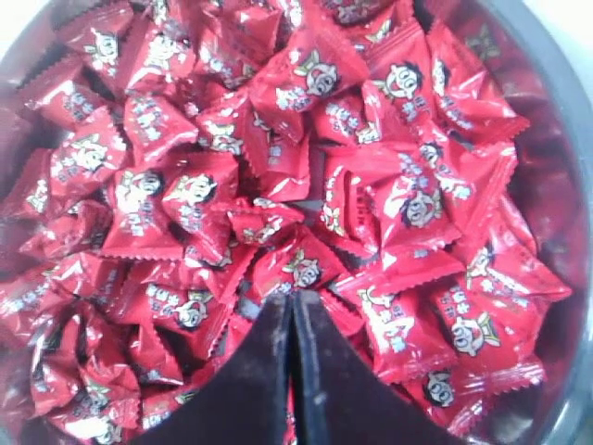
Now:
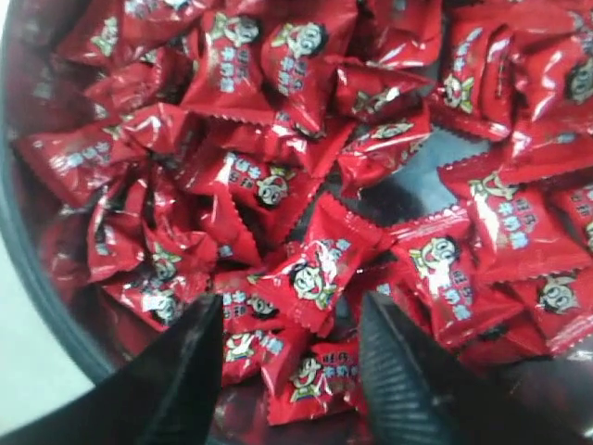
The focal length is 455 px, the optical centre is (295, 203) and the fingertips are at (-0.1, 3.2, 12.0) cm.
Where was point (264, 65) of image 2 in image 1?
[167, 211]
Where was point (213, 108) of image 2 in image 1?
[130, 250]
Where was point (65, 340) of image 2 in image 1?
out of view
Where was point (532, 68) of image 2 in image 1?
[378, 200]
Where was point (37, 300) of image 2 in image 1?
out of view
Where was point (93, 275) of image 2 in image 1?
[37, 410]
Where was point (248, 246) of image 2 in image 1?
[173, 368]
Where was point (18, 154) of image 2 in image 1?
out of view
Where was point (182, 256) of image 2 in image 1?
[109, 387]
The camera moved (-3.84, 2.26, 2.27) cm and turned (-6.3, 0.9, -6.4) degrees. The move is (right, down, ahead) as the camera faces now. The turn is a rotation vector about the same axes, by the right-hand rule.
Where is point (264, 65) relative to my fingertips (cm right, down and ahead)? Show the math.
In image 1: (167, 211)
Lens distortion: small
Without the rotation = (167, 211) rotated by (6.3, -0.9, 6.4) degrees = (161, 146)
Shift in x = 161 - 264 = -103 px
Pixels from centre = 161 - 295 = -134 px
Depth = (focal length * move right - pixels from centre * move ahead) / shift = (455 * (-3.84) - (-134) * 2.27) / (-103) = (-1747.2 - (-304.18)) / (-103) = -1443.02 / (-103) = 14.0 cm
Right of the camera = (x - centre x) * depth / focal length = (264 - 295) * 14.0 / 455 = -1.0 cm
Down from the camera = (y - centre y) * depth / focal length = (65 - 203) * 14.0 / 455 = -4.2 cm
Offset = (right, down, depth) - fingertips = (-1.0, -4.2, 14.0) - (-0.1, 3.2, 12.0) = (-0.9, -7.4, 2.0) cm
If I closed now, would that point be between the fingertips? no
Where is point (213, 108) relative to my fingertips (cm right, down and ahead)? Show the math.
In image 1: (130, 250)
Lens distortion: small
Without the rotation = (130, 250) rotated by (6.3, -0.9, 6.4) degrees = (121, 181)
Shift in x = 121 - 213 = -92 px
Pixels from centre = 121 - 295 = -174 px
Depth = (focal length * move right - pixels from centre * move ahead) / shift = (455 * (-3.84) - (-174) * 2.27) / (-92) = (-1747.2 - (-394.98)) / (-92) = -1352.22 / (-92) = 14.7 cm
Right of the camera = (x - centre x) * depth / focal length = (213 - 295) * 14.7 / 455 = -2.6 cm
Down from the camera = (y - centre y) * depth / focal length = (108 - 203) * 14.7 / 455 = -3.1 cm
Offset = (right, down, depth) - fingertips = (-2.6, -3.1, 14.7) - (-0.1, 3.2, 12.0) = (-2.5, -6.3, 2.7) cm
If I closed now, would that point be between the fingertips? no
